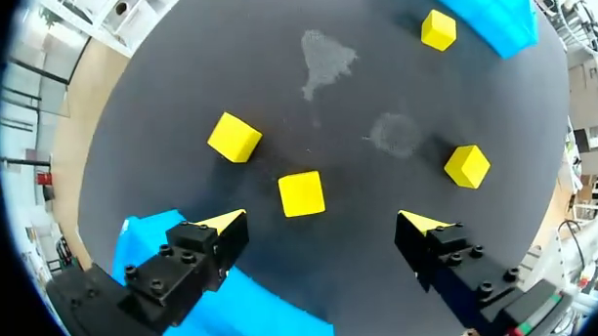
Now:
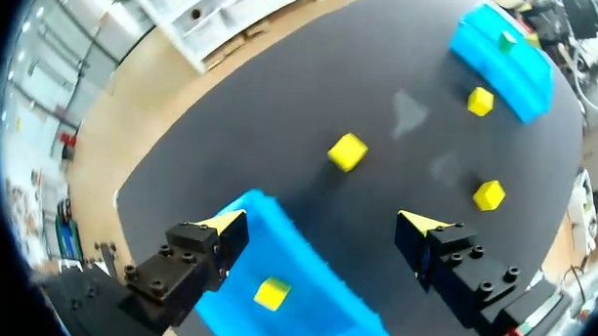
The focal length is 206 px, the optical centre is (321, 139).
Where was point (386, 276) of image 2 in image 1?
[333, 286]
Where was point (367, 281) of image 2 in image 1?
[311, 293]
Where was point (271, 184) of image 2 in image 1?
[172, 192]
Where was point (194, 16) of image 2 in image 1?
[121, 10]
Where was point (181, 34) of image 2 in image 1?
[112, 33]
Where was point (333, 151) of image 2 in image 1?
[214, 143]
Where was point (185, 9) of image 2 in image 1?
[110, 7]
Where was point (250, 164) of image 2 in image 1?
[150, 172]
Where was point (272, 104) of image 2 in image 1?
[158, 92]
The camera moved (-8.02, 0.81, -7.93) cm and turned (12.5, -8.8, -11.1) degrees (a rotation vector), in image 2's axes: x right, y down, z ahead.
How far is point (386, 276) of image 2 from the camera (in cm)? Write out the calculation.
Same point in image 1: (333, 286)
Lens distortion: too large to triangulate
Estimated depth: about 21.1 cm
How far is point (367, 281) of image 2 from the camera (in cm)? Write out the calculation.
Same point in image 1: (311, 293)
Lens distortion: too large to triangulate
Estimated depth: about 21.1 cm
